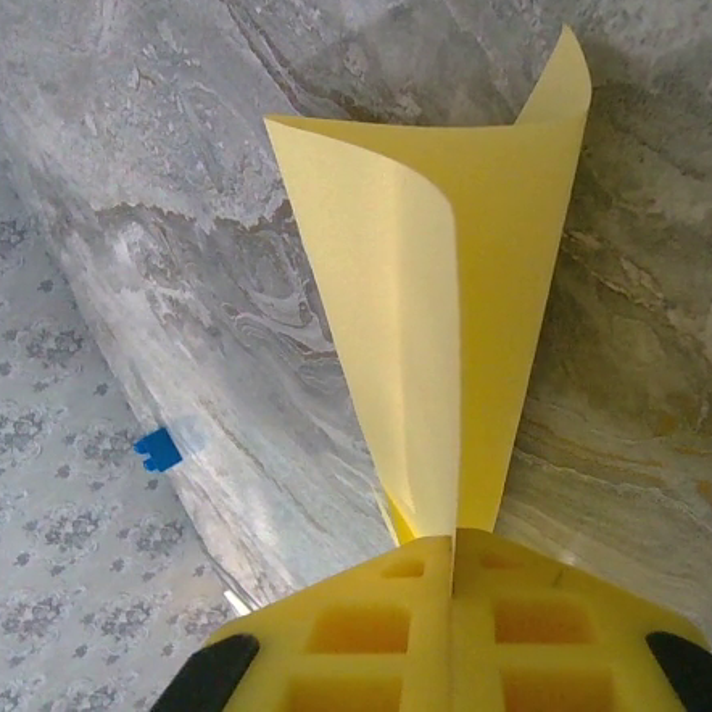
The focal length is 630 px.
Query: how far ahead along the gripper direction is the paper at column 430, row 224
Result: 2.3 cm
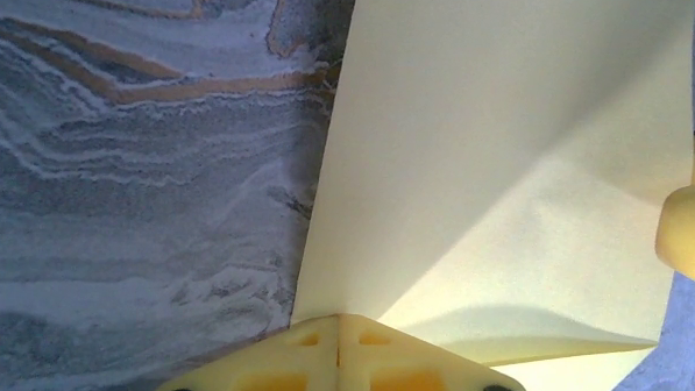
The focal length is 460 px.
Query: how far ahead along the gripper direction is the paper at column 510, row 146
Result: 2.3 cm
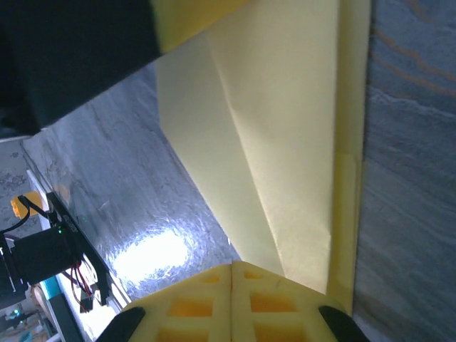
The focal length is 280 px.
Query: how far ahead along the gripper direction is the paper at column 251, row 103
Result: 2.8 cm
